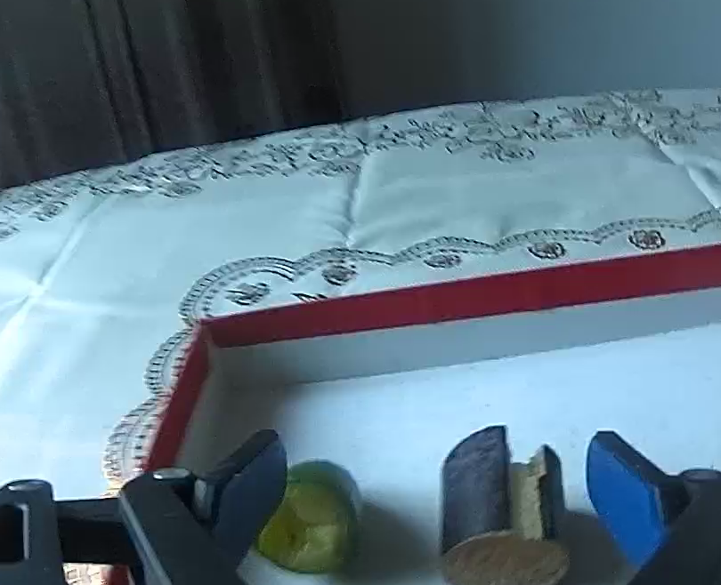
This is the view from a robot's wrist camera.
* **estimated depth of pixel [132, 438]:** 10.0 in
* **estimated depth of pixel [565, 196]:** 14.7 in
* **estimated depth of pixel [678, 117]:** 18.3 in
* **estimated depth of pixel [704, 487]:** 3.5 in
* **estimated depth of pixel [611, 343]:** 9.6 in
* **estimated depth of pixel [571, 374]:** 9.2 in
